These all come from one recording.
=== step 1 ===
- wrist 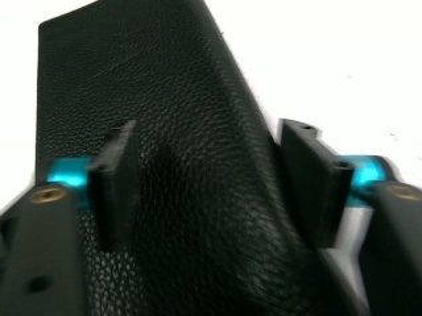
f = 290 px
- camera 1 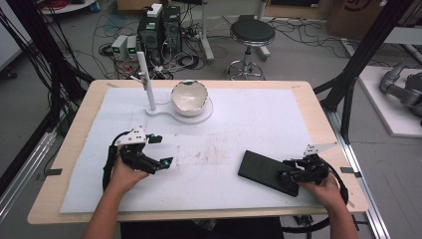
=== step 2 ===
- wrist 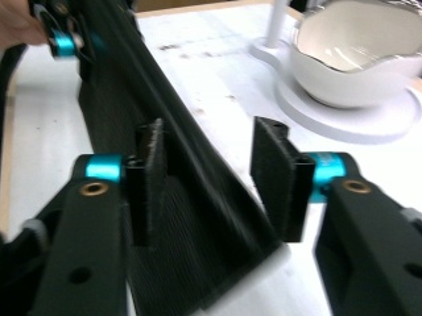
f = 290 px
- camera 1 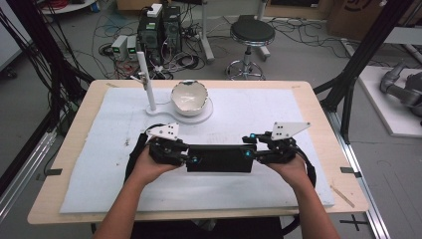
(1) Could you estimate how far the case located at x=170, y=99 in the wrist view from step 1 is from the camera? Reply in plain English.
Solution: The estimated depth of the case located at x=170, y=99 in the wrist view from step 1 from the camera is 4.4 in.
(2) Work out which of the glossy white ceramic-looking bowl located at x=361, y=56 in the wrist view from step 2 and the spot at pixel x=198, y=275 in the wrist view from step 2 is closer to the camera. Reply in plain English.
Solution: Depth-wise, of the glossy white ceramic-looking bowl located at x=361, y=56 in the wrist view from step 2 and the spot at pixel x=198, y=275 in the wrist view from step 2, the nearer is the spot at pixel x=198, y=275 in the wrist view from step 2.
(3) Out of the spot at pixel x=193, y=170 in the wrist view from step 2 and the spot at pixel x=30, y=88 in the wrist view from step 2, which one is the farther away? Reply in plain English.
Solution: Depth comparison of the spot at pixel x=193, y=170 in the wrist view from step 2 and the spot at pixel x=30, y=88 in the wrist view from step 2: the farther is the spot at pixel x=30, y=88 in the wrist view from step 2.
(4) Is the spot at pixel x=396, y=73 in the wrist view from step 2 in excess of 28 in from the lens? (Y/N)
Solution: N
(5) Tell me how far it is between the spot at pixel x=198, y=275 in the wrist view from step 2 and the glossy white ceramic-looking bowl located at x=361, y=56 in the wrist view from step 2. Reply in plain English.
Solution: From the spot at pixel x=198, y=275 in the wrist view from step 2 to the glossy white ceramic-looking bowl located at x=361, y=56 in the wrist view from step 2 it is 13.8 in.
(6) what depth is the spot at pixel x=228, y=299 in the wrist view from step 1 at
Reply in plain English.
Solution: In camera coordinates, the spot at pixel x=228, y=299 in the wrist view from step 1 has a depth of 2.9 in.
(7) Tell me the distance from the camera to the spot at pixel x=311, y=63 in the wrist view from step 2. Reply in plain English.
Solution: The distance between the lens and the spot at pixel x=311, y=63 in the wrist view from step 2 is 11.8 in.
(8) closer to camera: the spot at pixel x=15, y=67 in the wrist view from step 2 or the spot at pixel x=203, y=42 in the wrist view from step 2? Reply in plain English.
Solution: Between the spot at pixel x=15, y=67 in the wrist view from step 2 and the spot at pixel x=203, y=42 in the wrist view from step 2, the one more in the foreground is the spot at pixel x=15, y=67 in the wrist view from step 2.
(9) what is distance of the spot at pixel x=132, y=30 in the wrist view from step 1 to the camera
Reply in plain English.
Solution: The spot at pixel x=132, y=30 in the wrist view from step 1 appears at a camera distance of 5.4 in.
